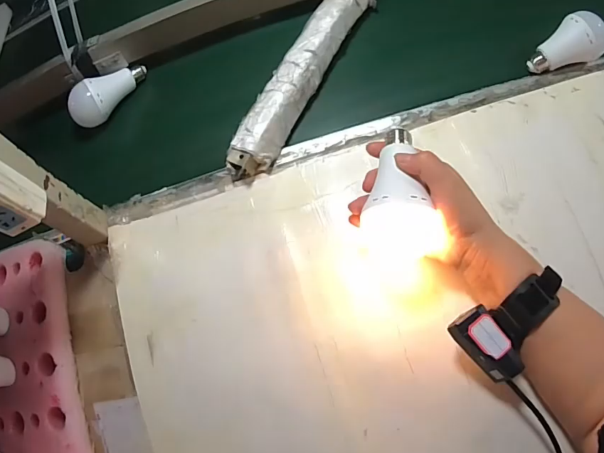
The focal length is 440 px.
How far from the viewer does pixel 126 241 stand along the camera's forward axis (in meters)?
0.48

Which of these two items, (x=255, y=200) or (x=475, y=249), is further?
(x=255, y=200)

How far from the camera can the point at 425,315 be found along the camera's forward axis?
15.55 inches

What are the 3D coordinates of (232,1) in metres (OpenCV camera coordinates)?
(-0.101, -0.293, 0.522)

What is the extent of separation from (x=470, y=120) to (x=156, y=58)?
442 mm

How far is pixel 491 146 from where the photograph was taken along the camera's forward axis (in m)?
0.43

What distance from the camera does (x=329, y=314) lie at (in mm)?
412

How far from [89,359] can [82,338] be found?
0.03 metres

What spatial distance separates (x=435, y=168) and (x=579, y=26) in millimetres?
294

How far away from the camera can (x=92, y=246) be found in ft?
1.51

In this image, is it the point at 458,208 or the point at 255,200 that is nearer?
the point at 458,208

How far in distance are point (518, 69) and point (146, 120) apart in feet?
1.69

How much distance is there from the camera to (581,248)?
37.9 centimetres

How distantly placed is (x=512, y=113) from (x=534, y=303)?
0.23m

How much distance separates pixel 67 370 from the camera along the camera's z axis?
42.5 cm

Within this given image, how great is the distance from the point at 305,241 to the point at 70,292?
0.30 metres

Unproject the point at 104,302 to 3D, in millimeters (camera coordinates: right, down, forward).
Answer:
(-228, 91, 460)

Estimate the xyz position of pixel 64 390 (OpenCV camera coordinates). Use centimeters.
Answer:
(-26.8, 18.5, 41.0)

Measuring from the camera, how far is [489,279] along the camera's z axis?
34.7 centimetres

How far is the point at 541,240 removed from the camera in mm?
391
